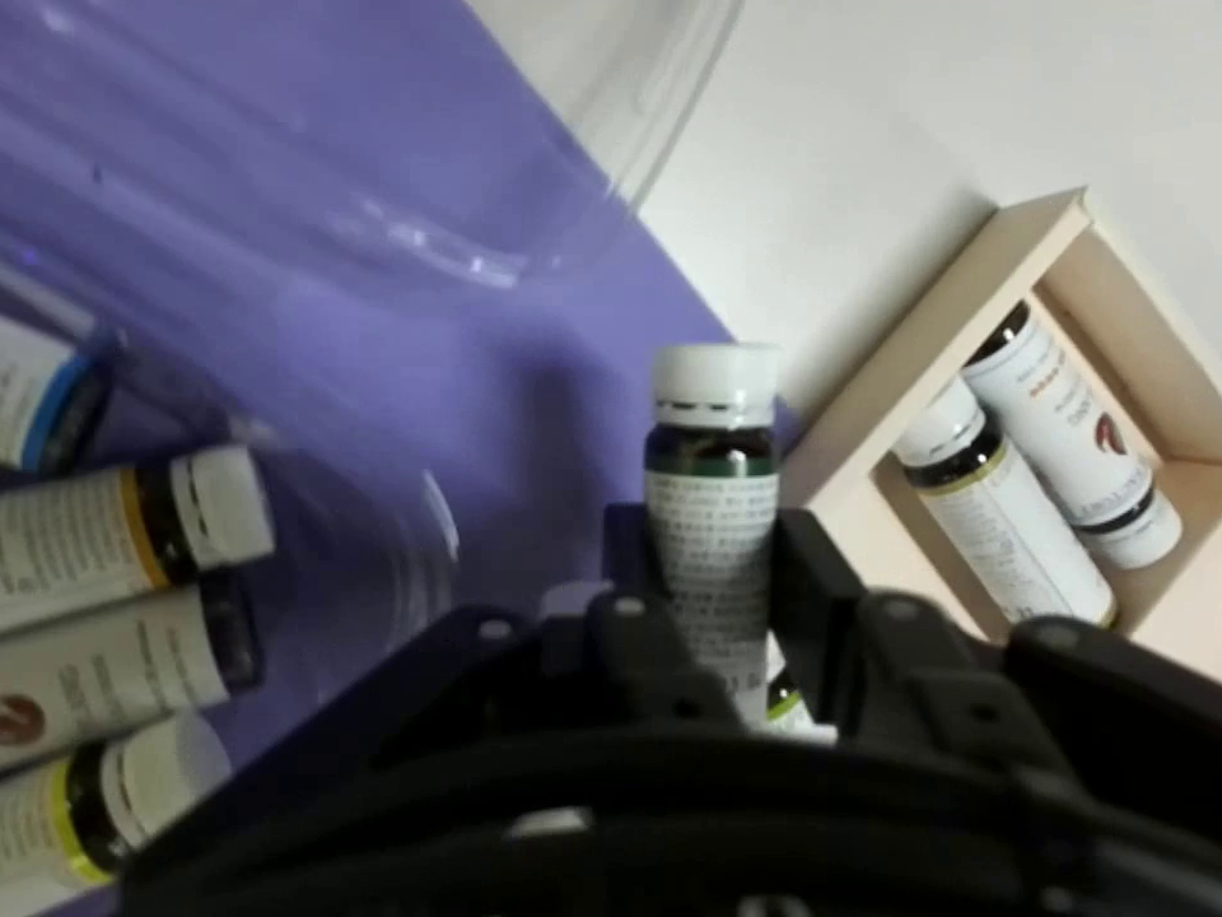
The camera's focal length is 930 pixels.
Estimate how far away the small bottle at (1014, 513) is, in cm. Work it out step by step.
Physical size ≈ 2.3 cm
Endpoints: (961, 552), (1044, 493)
Apparent size = √((1044 − 961)² + (552 − 493)²) = 102 px
Depth = focal length × physical size / apparent size = 930 × 2.3 / 102 = 21.0 cm
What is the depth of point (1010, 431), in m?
0.220
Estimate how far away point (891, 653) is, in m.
0.115
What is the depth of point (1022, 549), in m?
0.217
